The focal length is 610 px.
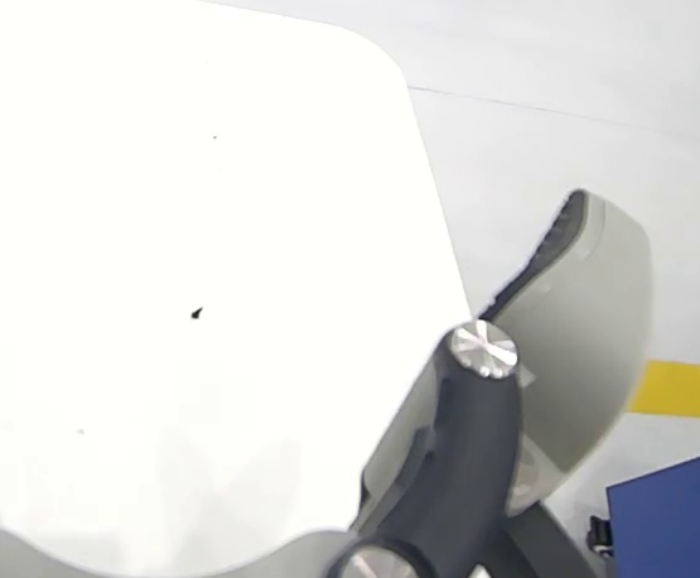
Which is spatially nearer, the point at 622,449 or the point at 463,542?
the point at 463,542

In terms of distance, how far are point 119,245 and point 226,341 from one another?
69 mm

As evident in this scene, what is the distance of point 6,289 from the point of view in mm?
243

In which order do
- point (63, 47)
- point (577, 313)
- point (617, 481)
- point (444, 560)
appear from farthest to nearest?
point (617, 481) > point (63, 47) > point (577, 313) > point (444, 560)

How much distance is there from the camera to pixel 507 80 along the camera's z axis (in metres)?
1.617

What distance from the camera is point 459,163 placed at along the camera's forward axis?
1.401m

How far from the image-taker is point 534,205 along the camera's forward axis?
1.414m

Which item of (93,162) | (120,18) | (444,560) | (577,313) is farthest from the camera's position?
(120,18)

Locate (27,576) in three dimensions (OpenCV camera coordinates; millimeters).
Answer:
(-32, 29, 59)

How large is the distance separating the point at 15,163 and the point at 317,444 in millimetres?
197

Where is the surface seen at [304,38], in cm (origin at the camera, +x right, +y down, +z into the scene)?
(-3.1, -16.9, 40.6)

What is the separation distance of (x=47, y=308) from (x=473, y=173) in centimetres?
124.2

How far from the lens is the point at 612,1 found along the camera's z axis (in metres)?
2.031

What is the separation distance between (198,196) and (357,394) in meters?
0.124

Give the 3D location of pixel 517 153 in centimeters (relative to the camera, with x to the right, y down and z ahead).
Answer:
(36.3, -30.2, 148.5)

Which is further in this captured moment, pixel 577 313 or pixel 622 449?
pixel 622 449

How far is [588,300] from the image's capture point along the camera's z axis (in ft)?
0.333

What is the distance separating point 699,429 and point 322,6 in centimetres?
118.6

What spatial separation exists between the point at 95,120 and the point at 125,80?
0.128ft

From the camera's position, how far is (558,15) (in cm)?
187.8

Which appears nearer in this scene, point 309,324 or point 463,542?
point 463,542

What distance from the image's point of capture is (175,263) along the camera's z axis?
0.933ft

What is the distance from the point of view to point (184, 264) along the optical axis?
286mm
